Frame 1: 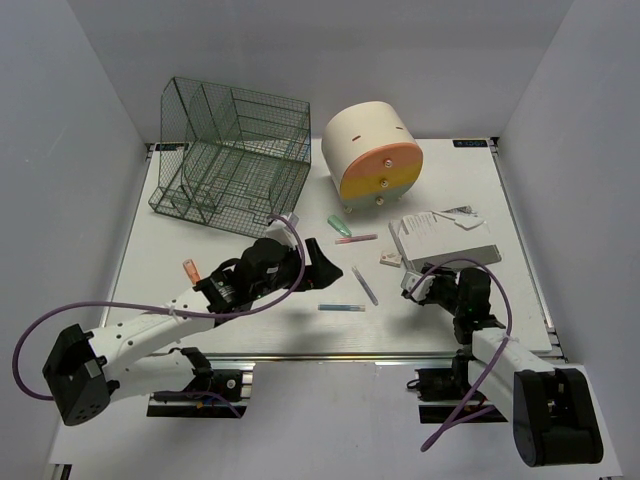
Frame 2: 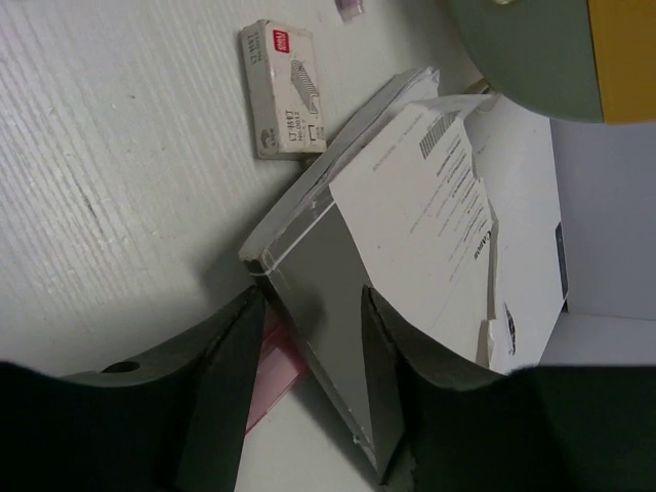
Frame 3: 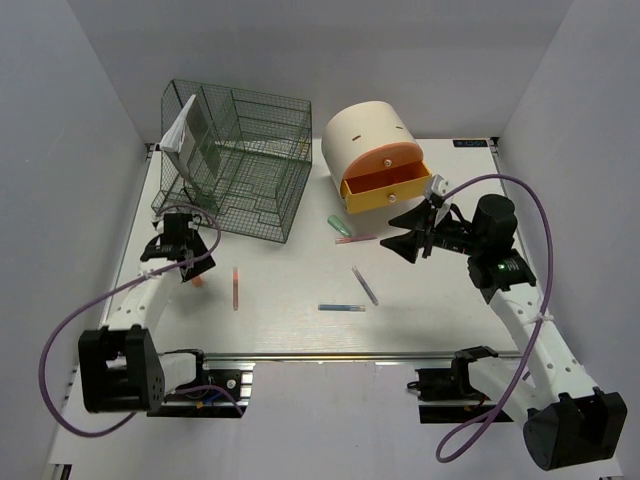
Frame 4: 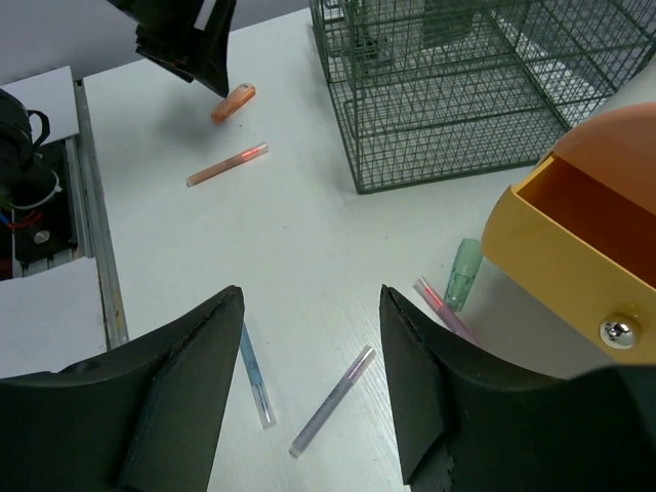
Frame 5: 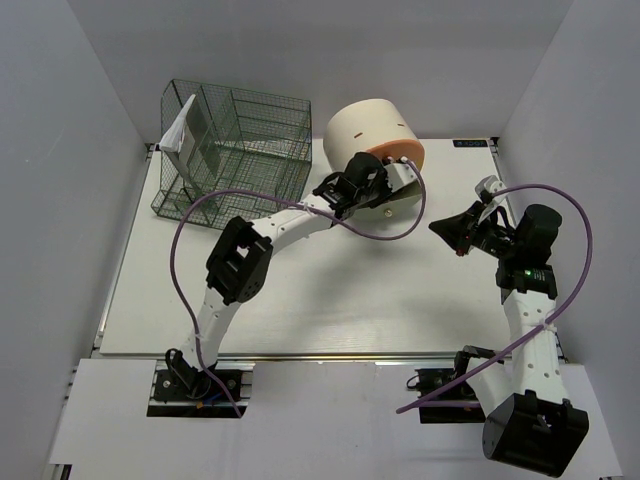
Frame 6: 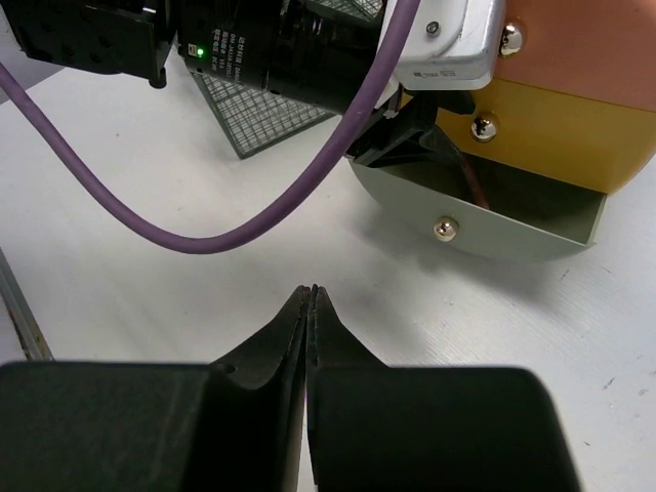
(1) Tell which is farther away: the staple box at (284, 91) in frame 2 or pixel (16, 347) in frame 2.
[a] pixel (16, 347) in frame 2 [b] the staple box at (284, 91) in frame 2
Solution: [b] the staple box at (284, 91) in frame 2
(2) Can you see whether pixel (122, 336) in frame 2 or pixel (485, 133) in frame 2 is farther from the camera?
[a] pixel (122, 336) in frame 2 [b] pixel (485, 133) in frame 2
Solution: [b] pixel (485, 133) in frame 2
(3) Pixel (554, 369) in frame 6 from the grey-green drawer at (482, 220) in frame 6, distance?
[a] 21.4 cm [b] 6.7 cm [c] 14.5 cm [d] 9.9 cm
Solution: [c] 14.5 cm
